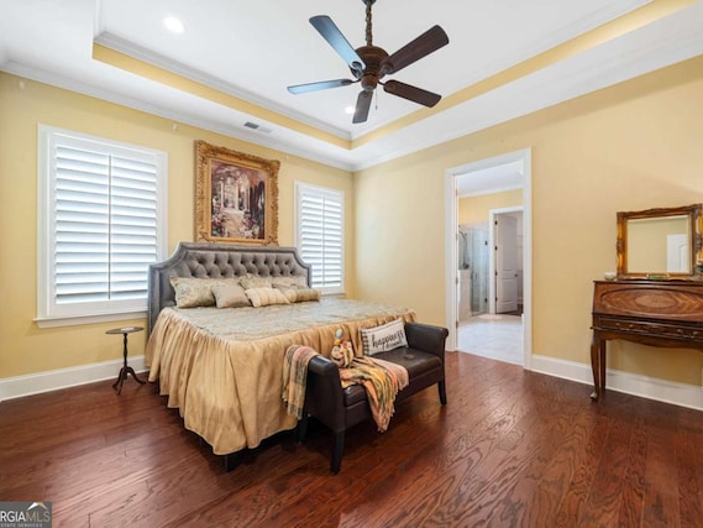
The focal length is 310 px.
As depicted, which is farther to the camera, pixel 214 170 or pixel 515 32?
pixel 214 170

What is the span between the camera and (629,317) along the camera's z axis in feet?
7.79

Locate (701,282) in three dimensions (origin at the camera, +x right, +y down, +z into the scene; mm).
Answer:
(2611, 138, 2148)

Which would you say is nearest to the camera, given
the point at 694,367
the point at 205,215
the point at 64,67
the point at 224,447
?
the point at 224,447

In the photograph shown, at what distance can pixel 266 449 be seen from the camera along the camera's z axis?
2.04 meters

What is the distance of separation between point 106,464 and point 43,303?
1941 mm

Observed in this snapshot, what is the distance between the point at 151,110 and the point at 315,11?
2.25 m

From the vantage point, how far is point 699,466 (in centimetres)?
169

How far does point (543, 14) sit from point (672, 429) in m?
3.27

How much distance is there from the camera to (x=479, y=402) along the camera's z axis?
2.61 metres

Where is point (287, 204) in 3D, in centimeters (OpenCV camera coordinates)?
(-95, -89, 470)

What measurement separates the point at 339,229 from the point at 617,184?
3.76m

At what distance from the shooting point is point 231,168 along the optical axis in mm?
4127

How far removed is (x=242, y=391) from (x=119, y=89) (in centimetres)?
335

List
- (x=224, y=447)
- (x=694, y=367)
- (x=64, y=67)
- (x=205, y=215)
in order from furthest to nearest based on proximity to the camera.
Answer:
(x=205, y=215) → (x=64, y=67) → (x=694, y=367) → (x=224, y=447)

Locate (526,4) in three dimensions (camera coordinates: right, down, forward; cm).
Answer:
(135, -198, 228)

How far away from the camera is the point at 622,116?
269 centimetres

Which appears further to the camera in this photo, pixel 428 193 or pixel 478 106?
pixel 428 193

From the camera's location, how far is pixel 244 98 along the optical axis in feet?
12.0

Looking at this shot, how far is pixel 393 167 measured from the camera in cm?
486

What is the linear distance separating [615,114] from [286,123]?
3.59 meters

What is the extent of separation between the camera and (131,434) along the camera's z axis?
2.25 metres

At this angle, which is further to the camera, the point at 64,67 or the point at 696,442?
the point at 64,67
